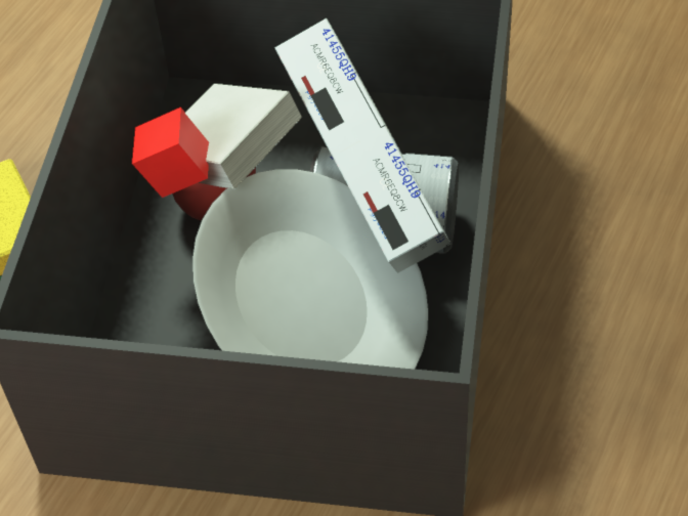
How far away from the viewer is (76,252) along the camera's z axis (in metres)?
1.016

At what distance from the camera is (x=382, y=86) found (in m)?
1.203

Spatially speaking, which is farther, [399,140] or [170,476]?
[399,140]

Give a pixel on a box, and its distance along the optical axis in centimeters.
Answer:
[362, 146], 101.7 centimeters

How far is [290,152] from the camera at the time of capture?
1.172 metres

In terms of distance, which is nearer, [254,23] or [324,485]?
[324,485]

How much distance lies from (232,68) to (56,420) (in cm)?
39.9

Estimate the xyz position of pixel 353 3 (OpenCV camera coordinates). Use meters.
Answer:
(0.008, -0.205, 1.133)

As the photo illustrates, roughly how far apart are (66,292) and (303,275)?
16.9cm

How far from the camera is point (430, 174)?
105.2cm

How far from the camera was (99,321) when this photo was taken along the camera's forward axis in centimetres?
107.3

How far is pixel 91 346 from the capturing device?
856mm

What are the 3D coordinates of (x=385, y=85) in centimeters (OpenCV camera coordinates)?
(3.5, -14.7, 120.1)

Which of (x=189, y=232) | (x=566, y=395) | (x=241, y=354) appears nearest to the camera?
(x=241, y=354)

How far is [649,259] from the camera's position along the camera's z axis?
3.578 ft

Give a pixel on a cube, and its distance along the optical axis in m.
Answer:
(171, 153), 0.964 m

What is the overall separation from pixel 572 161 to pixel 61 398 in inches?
18.74

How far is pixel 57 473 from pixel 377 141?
32.7cm

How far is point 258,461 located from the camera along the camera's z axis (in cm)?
93.9

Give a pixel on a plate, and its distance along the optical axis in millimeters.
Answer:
(304, 275), 1019 millimeters
